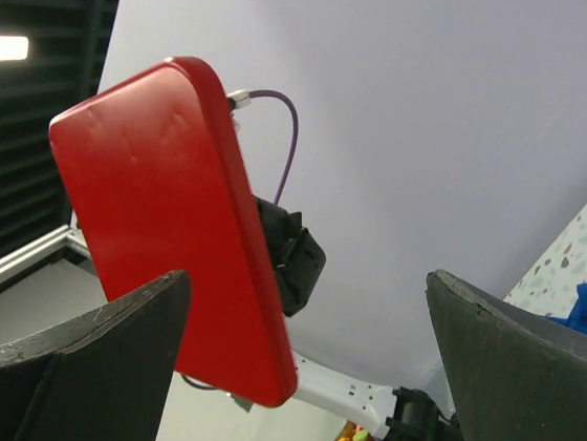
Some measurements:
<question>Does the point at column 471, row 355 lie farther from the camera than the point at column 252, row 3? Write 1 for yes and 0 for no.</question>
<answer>0</answer>
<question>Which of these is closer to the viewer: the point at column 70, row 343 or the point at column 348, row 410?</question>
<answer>the point at column 70, row 343</answer>
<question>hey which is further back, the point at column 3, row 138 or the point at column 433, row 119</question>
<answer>the point at column 3, row 138</answer>
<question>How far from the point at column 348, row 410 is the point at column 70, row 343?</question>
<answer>59.9 centimetres</answer>
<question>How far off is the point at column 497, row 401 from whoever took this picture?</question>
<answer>9.2 centimetres</answer>
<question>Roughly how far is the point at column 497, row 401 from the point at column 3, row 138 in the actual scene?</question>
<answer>339.8 centimetres</answer>
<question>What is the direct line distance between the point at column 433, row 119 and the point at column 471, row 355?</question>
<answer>66.2 centimetres</answer>
